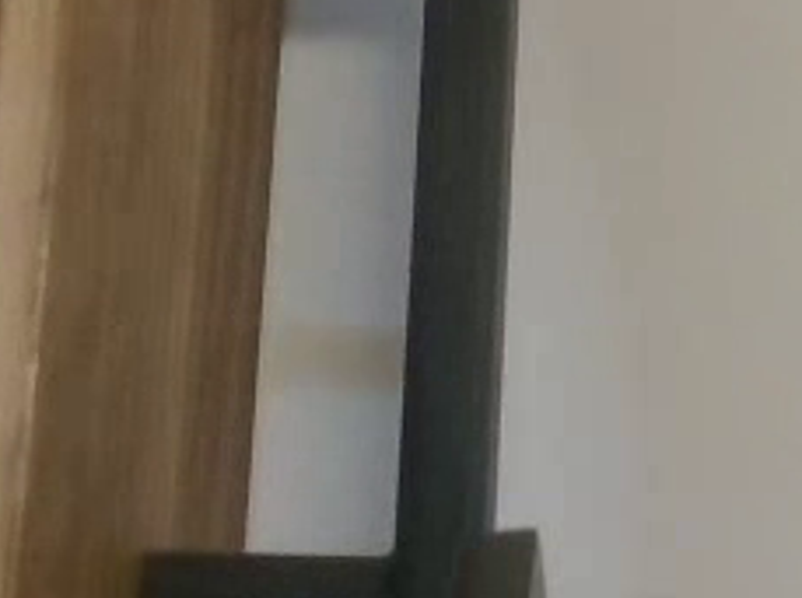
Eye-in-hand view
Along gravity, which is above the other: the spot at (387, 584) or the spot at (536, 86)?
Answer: It's the spot at (387, 584).
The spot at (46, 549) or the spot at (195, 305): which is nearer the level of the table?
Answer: The spot at (195, 305) is lower.
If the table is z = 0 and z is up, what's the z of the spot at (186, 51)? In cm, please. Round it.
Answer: Its height is 6 centimetres.
